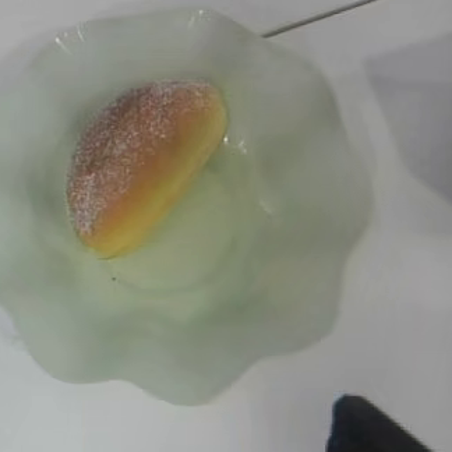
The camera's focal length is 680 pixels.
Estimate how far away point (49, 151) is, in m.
0.410
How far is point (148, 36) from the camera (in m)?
0.390
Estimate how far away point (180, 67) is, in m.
0.396
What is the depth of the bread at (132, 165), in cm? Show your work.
Physical size ≈ 10.9 cm
Edge pixels: (77, 231), (202, 82)
Apparent size = √((202 − 77)² + (231 − 82)²) = 194 px
Distance = focal length × physical size / apparent size = 680 × 10.9 / 194 = 38.2 cm
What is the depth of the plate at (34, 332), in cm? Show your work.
Physical size ≈ 21.0 cm
Edge pixels: (125, 380), (202, 9)
Apparent size = √((202 − 125)² + (380 − 9)²) = 379 px
Distance = focal length × physical size / apparent size = 680 × 21.0 / 379 = 37.7 cm
